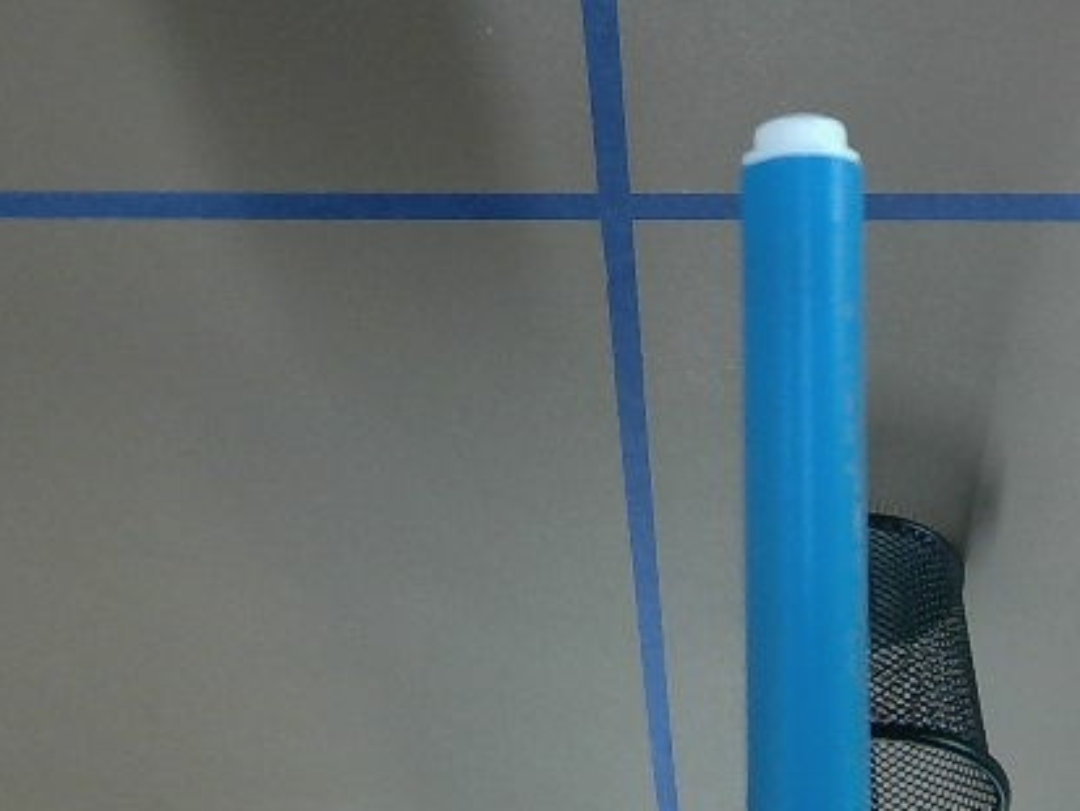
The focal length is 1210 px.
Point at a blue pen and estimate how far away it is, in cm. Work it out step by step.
Location: (804, 344)
Opposite edges: (746, 538), (863, 537)
Apparent span = √((863 - 746)² + (538 - 537)²) = 117 px
Physical span ≈ 1.3 cm
Depth = focal length × physical span / apparent span = 1210 × 1.3 / 117 = 13.4 cm
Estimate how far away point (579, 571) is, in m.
0.49
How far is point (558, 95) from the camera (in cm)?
35.4
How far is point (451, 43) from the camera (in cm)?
34.5
